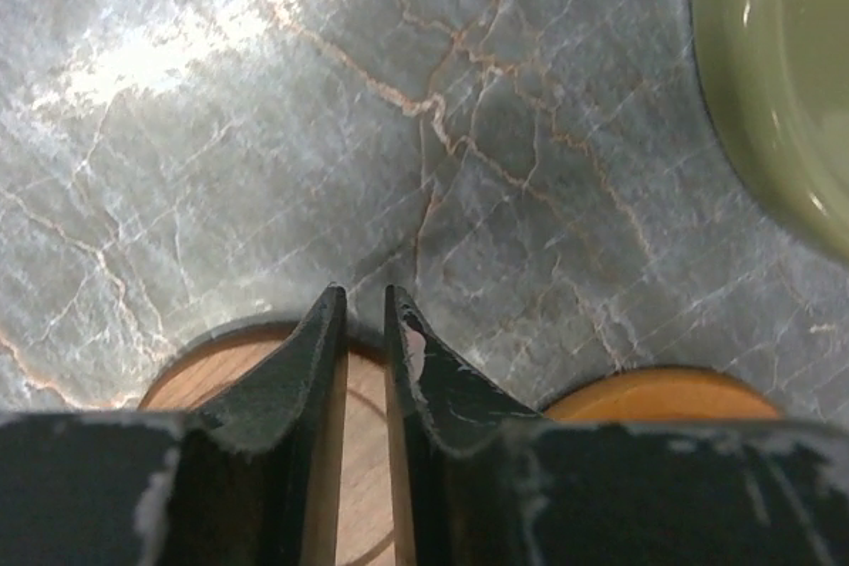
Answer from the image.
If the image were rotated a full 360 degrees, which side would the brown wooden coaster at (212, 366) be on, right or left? left
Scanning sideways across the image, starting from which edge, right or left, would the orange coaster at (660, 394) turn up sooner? right
